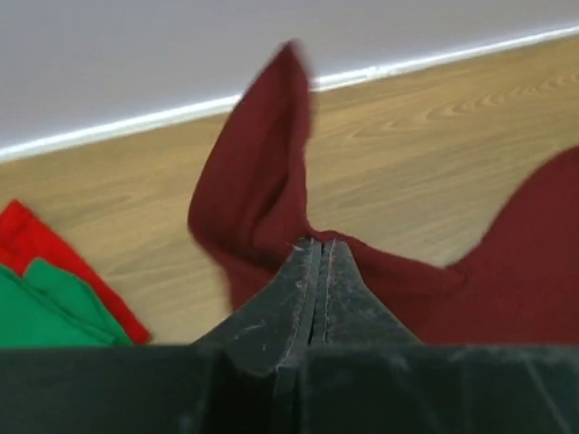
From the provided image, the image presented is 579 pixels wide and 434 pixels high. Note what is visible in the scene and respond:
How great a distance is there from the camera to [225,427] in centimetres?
4.5

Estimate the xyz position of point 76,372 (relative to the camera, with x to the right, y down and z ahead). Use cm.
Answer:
(-1.3, 1.0, 3.5)

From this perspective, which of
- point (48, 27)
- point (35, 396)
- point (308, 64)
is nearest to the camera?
point (35, 396)

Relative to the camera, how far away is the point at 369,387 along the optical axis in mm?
33

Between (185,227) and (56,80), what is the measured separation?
18.5cm

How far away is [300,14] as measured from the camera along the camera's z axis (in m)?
0.52

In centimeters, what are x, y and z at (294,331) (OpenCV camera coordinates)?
(0.1, 1.8, 8.4)

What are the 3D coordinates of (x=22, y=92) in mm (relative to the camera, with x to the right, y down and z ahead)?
(-253, -119, 525)

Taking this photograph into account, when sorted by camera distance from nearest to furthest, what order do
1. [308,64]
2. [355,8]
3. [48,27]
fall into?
[48,27] < [355,8] < [308,64]

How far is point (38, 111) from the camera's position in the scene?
558mm

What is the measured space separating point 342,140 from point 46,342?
34.7 centimetres

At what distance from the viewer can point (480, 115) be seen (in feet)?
2.01

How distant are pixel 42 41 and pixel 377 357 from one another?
0.51 m

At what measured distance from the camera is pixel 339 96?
24.20 inches

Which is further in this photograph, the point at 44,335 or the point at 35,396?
the point at 44,335

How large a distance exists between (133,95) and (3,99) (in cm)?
11.8

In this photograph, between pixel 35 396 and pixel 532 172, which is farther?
pixel 532 172

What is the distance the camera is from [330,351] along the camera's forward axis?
35 millimetres

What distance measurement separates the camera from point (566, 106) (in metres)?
0.62

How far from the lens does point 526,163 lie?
23.46 inches

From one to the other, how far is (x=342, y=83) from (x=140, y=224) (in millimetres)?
278

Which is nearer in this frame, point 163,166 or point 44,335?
point 44,335

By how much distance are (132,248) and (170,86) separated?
0.17 m
